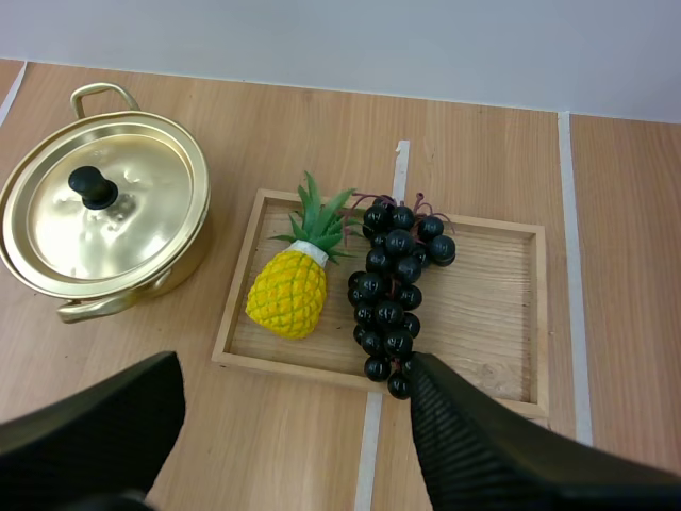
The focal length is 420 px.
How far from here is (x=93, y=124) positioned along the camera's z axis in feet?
1.165

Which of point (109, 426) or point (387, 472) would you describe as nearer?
point (109, 426)

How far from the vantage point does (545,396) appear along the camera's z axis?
0.308 metres

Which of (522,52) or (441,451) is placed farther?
(522,52)

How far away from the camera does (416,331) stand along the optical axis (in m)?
0.304

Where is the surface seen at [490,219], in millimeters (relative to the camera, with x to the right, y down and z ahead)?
(129, -34, 365)

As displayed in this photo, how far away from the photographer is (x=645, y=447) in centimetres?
31.4

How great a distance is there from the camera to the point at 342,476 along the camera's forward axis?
314mm

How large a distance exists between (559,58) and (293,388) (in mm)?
377

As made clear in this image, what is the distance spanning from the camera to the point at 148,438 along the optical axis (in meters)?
0.098

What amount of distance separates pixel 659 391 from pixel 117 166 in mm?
473

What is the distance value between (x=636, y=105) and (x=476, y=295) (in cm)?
26.6

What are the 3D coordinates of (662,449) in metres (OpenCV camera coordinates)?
(0.243, 0.146, 0.313)

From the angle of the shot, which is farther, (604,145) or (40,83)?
(40,83)

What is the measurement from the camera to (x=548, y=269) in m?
0.370

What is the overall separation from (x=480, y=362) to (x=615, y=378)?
111mm

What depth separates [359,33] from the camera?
383mm

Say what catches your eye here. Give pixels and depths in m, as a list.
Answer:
- tray [490,319]: 0.347 m
